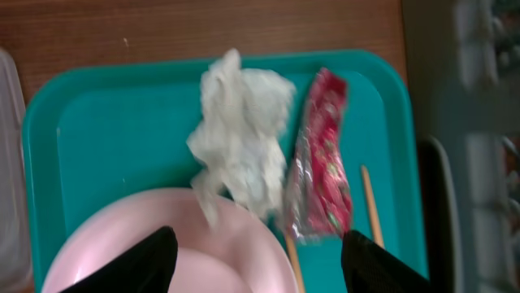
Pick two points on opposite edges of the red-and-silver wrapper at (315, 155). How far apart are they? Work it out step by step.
Actual size ≈ 12.1 cm
Endpoints: (312, 83), (319, 239)
Size in the image = √((319 - 312)² + (239 - 83)²) = 156 px
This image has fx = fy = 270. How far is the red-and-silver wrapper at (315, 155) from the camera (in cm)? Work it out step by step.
Depth = focal length × actual size / size in the image = 270 × 12.1 / 156 = 20.9 cm
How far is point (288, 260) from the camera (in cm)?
20.3
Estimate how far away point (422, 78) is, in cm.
22.7
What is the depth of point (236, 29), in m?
0.229
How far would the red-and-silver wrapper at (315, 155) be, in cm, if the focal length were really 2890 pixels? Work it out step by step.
Depth = focal length × actual size / size in the image = 2890 × 12.1 / 156 = 224.2 cm
